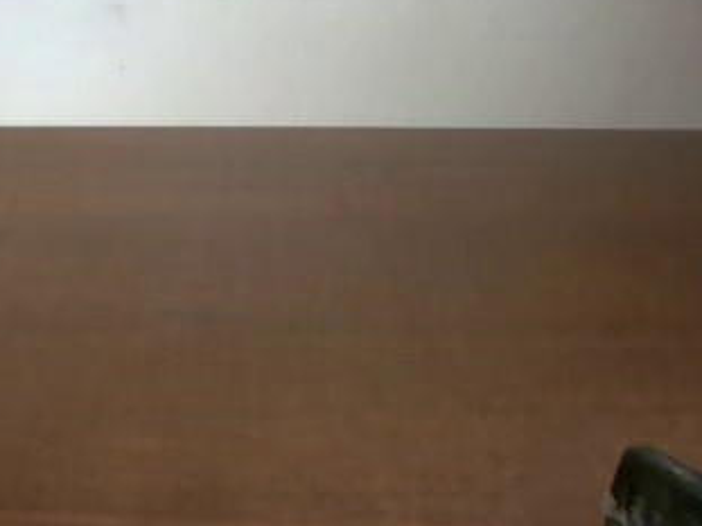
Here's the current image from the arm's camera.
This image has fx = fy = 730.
**What distance separates the surface at (111, 389) from the camera?
(A) 13.8 inches (B) 8.6 inches**
A

**What distance separates the surface at (624, 30) from the camera?
(A) 24.8 inches (B) 12.9 inches (C) 6.7 inches (D) 47.6 inches**
A

**What distance separates the surface at (251, 362) from the camera?
(A) 14.8 inches (B) 21.0 inches**
A

**What distance separates the surface at (197, 272) from the camera?
(A) 2.7 inches (B) 5.0 inches (C) 9.3 inches (D) 17.3 inches**
D

